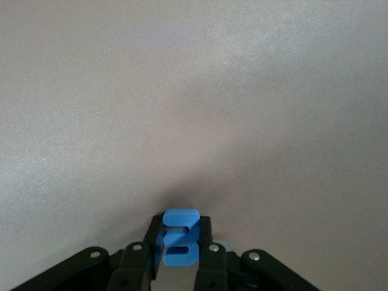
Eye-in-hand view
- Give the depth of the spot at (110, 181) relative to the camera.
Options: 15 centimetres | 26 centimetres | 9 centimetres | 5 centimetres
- 15 centimetres
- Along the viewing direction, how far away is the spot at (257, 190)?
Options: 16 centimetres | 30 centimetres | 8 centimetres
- 16 centimetres
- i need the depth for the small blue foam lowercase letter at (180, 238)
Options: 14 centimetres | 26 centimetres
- 14 centimetres
